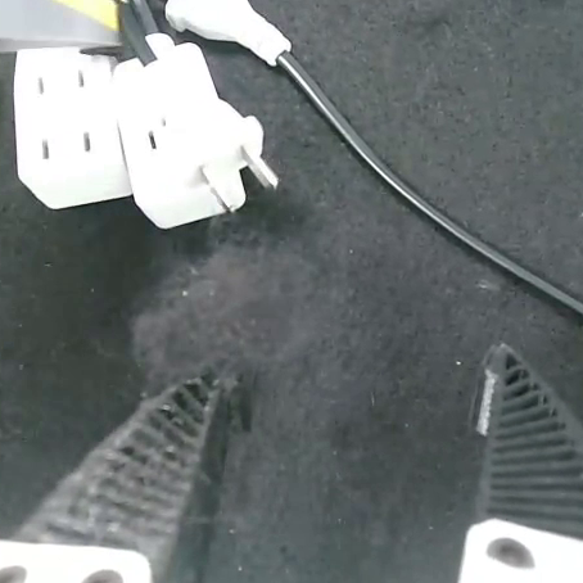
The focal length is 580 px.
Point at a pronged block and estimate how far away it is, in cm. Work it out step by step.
Location: (188, 136)
Edge pixels: (163, 38), (212, 217)
Apparent size = √((212 − 163)² + (217 − 38)²) = 186 px
Actual size ≈ 5.6 cm
Distance from the camera = focal length × actual size / apparent size = 580 × 5.6 / 186 = 17.5 cm
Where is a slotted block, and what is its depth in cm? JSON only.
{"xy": [59, 132], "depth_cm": 16.8}
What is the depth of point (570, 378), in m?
0.163
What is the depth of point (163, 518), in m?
0.087
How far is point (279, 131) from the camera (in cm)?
18.5
